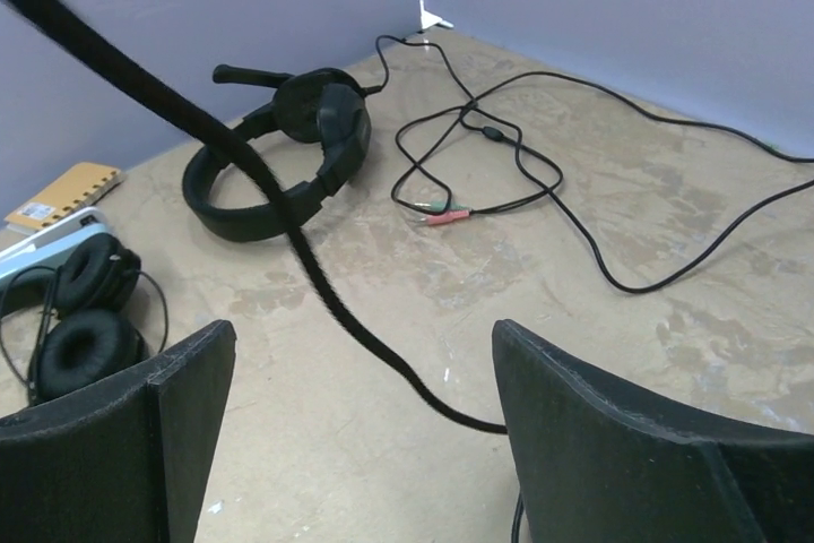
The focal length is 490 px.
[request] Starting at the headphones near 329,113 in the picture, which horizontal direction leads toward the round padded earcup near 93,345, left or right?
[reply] left
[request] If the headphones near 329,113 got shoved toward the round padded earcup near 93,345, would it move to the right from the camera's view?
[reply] no
